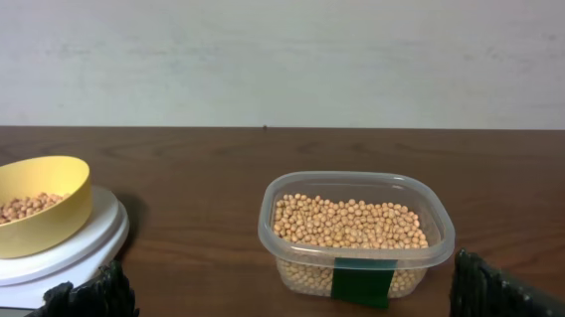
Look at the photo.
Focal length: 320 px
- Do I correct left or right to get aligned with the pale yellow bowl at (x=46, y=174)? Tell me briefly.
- I'd say left.
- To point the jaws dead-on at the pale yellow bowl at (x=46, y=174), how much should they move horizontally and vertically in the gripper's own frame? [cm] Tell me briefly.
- It's 25.4 cm to the left and 6.7 cm down.
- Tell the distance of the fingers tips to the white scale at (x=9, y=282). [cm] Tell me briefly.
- 29.9 cm away.
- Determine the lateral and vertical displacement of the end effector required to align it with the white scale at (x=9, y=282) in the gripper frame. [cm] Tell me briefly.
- It's 23.4 cm to the left and 12.4 cm down.
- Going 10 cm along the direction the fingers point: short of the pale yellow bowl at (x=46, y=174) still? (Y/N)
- Y
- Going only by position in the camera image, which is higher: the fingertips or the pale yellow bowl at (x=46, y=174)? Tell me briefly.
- In the camera image, the pale yellow bowl at (x=46, y=174) appears higher than the fingertips.
